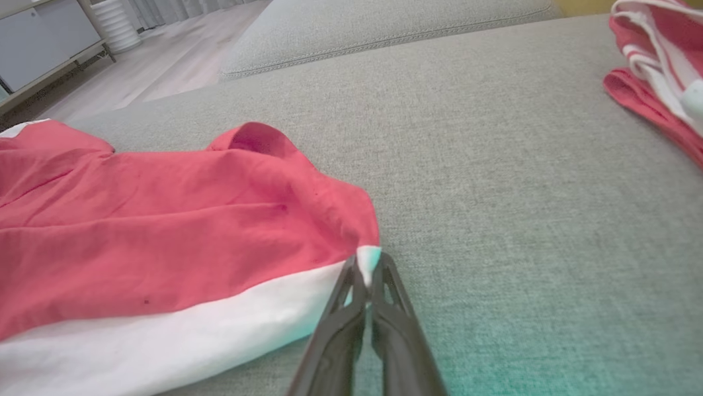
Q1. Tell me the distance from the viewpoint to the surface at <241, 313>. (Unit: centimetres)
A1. I'd estimate 10.8 cm.

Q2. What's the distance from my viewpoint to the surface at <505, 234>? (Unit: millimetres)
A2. Roughly 120 mm from the viewpoint.

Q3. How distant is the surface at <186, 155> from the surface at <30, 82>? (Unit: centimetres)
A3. I get 260.9 cm.

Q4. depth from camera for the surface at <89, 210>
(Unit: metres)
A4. 0.159 m or so.

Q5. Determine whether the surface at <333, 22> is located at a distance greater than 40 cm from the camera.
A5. Yes

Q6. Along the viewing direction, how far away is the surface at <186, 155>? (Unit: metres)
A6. Depth: 0.164 m.

